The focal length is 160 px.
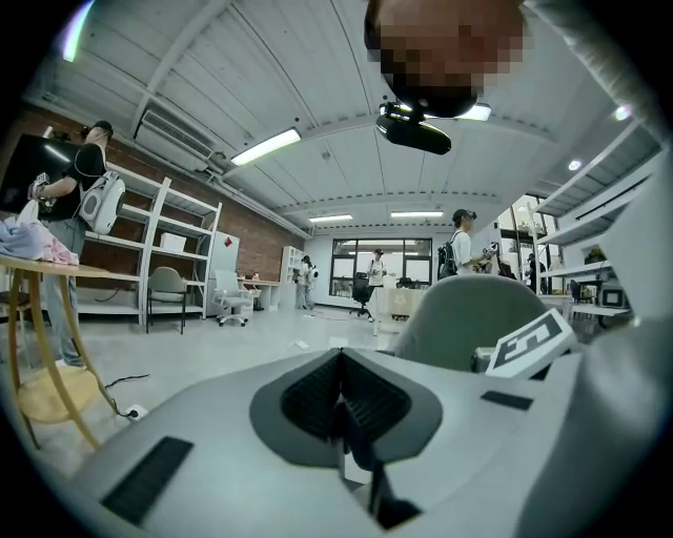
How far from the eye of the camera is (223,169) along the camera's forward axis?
2426 mm

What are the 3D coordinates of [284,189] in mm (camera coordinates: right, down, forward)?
(-1230, -1901, 3395)

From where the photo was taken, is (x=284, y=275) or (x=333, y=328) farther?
(x=284, y=275)

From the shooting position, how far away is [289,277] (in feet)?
16.21

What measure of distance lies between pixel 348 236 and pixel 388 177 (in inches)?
110.74

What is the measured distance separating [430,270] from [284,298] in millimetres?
4650

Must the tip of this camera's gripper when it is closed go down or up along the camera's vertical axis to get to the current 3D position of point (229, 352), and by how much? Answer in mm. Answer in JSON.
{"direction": "down", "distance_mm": 790}

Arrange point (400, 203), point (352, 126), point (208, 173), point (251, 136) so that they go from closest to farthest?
1. point (352, 126)
2. point (251, 136)
3. point (208, 173)
4. point (400, 203)

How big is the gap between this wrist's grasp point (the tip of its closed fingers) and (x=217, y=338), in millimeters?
2183

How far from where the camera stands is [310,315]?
375.9cm

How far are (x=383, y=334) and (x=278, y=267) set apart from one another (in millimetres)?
3658

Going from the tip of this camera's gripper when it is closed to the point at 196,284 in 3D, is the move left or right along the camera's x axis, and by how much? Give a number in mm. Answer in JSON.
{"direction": "left", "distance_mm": 2200}

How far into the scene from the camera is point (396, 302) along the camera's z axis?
230.4 centimetres

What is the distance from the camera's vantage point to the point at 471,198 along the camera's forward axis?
2.67 meters

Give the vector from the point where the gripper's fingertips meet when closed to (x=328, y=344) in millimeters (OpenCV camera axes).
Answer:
(-116, 931, 1881)

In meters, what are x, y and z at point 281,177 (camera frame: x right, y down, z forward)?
(-1.150, -1.940, 2.915)

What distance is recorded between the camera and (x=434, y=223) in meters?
4.38

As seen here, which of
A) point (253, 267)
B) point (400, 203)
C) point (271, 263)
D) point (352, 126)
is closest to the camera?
point (352, 126)

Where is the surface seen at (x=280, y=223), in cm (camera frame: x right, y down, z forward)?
(-169.7, -141.5, 450.7)

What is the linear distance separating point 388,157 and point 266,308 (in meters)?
4.15

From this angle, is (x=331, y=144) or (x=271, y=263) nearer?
(x=331, y=144)

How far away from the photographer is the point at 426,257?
462.6 cm

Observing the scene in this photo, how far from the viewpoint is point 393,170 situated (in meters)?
2.53

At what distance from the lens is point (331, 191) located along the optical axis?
11.235 ft

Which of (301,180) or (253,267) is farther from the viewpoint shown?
(253,267)

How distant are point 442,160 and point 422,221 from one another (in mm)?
2535

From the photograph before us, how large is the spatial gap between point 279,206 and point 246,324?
3311 mm
